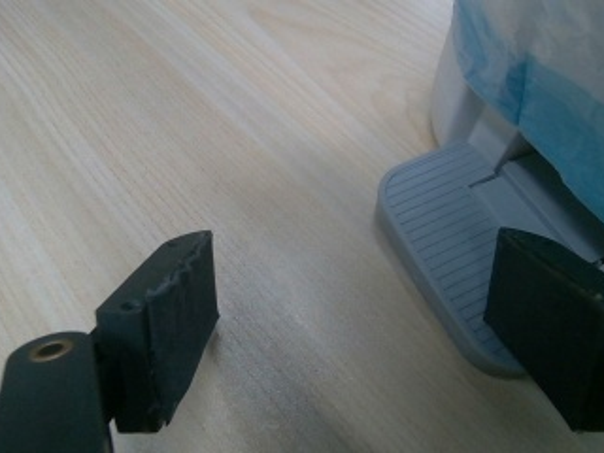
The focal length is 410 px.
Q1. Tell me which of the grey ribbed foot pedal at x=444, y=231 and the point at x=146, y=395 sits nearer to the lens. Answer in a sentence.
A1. Comparing how far the grey ribbed foot pedal at x=444, y=231 and the point at x=146, y=395 are from the camera, the nearer is the point at x=146, y=395.

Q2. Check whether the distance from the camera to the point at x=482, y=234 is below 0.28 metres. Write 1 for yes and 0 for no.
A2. 1

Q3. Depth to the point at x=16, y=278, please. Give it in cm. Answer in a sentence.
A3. Relative to the camera, the point at x=16, y=278 sits at a depth of 11.4 centimetres.

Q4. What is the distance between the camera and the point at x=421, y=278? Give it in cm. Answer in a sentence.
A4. Relative to the camera, the point at x=421, y=278 sits at a depth of 11.4 centimetres.

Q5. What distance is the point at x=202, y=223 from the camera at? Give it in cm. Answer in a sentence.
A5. The point at x=202, y=223 lies at roughly 12.8 centimetres from the camera.

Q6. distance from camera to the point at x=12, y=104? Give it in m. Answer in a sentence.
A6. Looking through the camera, the point at x=12, y=104 is about 0.151 metres away.

